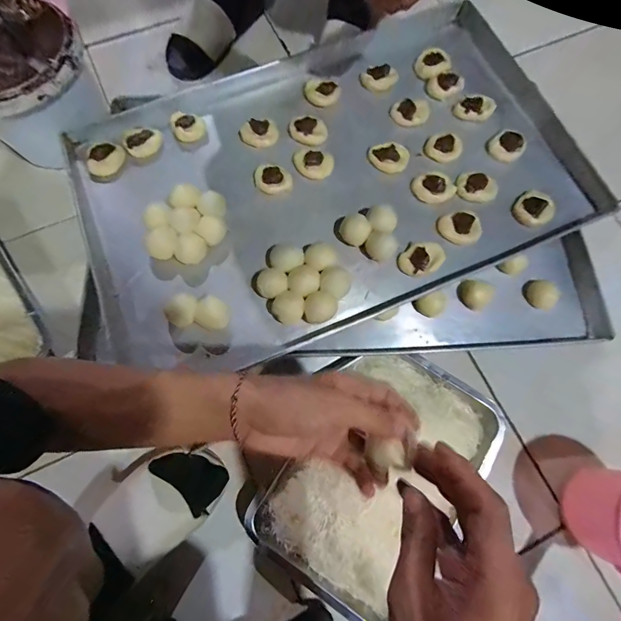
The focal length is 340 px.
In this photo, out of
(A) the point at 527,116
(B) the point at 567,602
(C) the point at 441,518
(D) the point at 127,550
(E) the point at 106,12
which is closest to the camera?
(C) the point at 441,518

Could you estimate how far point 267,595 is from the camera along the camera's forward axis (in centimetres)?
45.4

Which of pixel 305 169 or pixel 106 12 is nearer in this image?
pixel 305 169

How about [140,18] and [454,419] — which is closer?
[454,419]

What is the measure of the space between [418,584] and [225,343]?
0.32 metres

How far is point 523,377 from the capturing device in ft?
1.91

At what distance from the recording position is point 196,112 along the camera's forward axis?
1.758ft

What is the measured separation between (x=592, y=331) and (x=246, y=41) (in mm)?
865

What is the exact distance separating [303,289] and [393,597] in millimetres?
320

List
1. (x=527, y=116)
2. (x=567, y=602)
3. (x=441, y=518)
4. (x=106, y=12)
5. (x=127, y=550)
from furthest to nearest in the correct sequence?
(x=106, y=12)
(x=527, y=116)
(x=567, y=602)
(x=127, y=550)
(x=441, y=518)

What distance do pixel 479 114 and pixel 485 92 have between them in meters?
0.06

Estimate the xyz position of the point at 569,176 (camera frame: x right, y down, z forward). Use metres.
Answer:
(0.397, -0.205, 0.521)

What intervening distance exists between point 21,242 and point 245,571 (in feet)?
2.11

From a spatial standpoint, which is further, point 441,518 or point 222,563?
point 222,563

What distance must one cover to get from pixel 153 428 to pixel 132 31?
36.28 inches

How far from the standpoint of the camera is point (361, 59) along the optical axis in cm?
56.9

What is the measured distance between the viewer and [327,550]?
0.43 m

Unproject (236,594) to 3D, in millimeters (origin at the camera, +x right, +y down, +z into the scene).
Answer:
(-102, 387, 457)

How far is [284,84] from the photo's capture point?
0.55 m

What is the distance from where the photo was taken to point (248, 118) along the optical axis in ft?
1.75

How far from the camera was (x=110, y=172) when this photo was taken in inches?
20.05

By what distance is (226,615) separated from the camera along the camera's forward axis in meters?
0.45

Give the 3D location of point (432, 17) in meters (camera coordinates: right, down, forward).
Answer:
(0.207, -0.499, 0.574)
